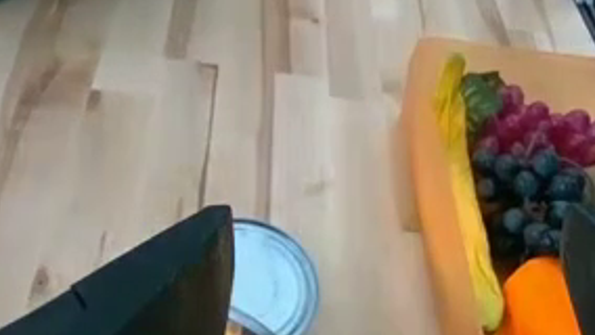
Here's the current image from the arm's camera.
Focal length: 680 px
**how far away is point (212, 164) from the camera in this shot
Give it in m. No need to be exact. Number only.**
0.47

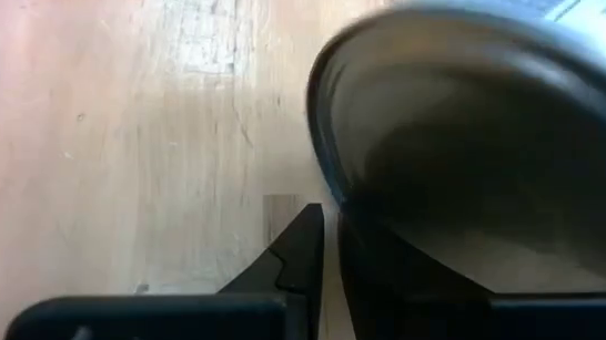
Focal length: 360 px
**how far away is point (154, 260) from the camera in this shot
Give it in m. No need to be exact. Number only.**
0.10

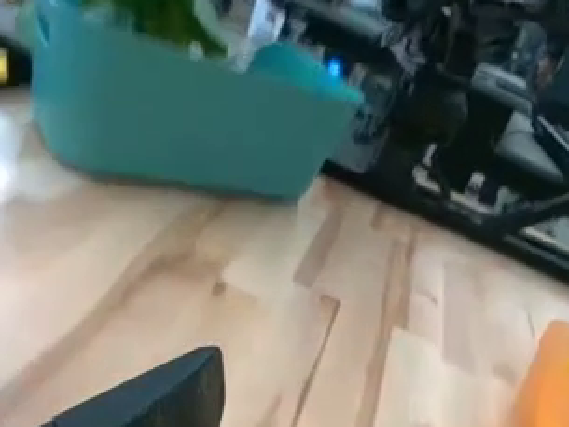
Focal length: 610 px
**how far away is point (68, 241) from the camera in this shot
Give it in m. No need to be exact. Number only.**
0.42

